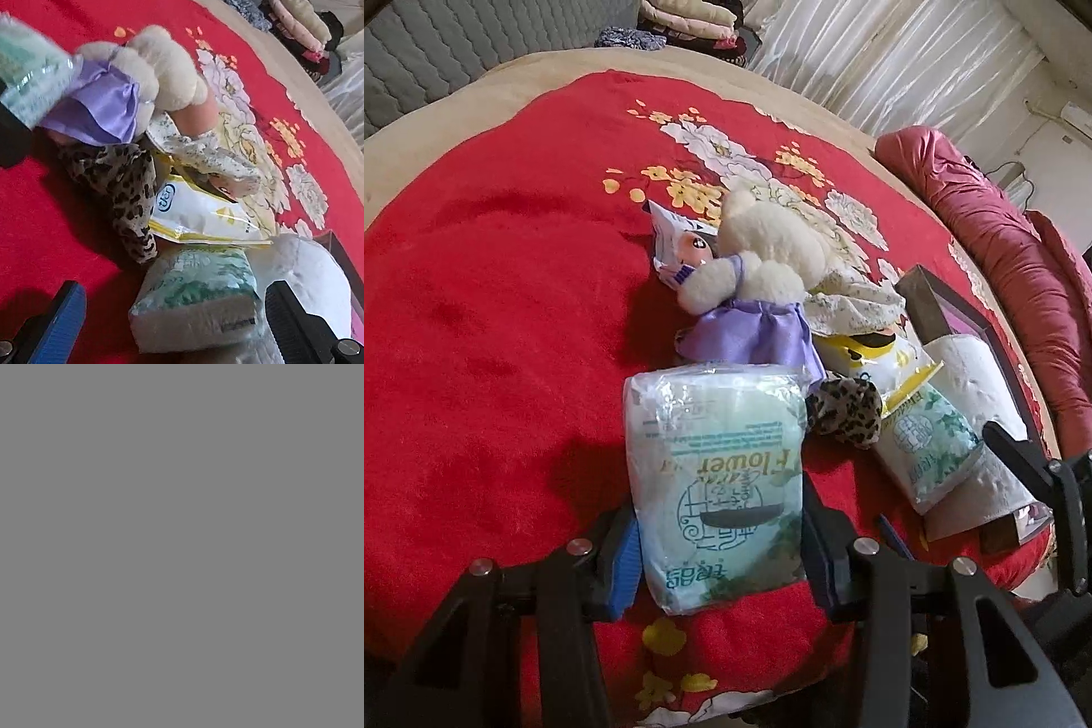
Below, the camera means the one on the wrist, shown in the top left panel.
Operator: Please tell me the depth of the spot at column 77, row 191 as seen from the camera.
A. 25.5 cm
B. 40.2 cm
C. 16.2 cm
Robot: C
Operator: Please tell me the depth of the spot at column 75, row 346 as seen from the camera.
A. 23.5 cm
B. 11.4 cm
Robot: B
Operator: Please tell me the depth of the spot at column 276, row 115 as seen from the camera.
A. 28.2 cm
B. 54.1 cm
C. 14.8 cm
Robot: B
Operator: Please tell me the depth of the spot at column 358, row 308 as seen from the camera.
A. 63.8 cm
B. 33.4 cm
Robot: B
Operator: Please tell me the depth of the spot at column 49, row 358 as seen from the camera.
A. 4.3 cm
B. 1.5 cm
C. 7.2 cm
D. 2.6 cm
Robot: C
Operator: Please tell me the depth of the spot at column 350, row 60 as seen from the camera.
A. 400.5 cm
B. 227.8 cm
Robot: B
